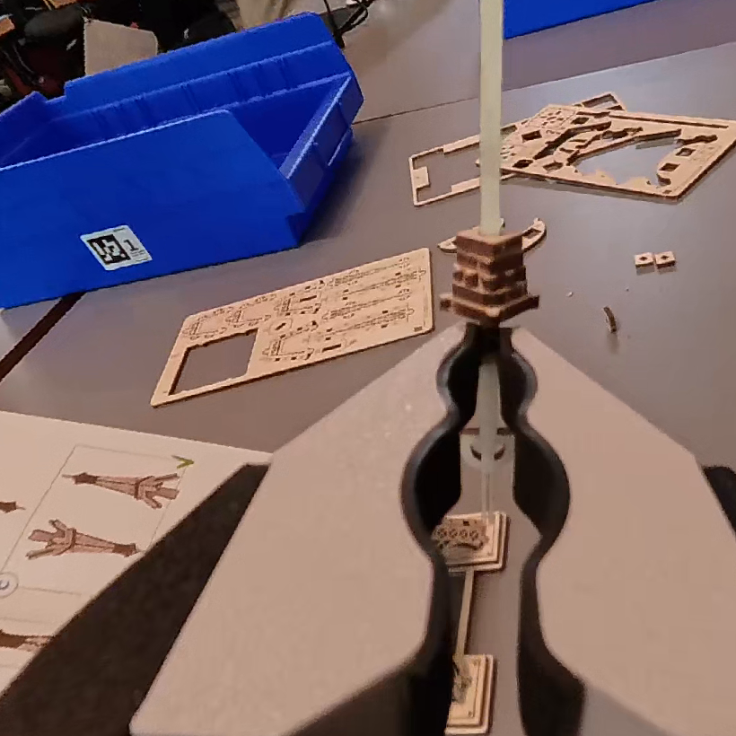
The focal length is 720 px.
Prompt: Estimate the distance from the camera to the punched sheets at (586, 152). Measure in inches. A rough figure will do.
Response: 19 inches

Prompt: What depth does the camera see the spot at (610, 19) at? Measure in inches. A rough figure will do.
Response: 28 inches

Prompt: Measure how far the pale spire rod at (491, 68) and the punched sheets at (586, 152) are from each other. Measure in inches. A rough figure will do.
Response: 15 inches

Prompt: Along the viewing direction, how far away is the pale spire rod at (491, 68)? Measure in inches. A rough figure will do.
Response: 5 inches

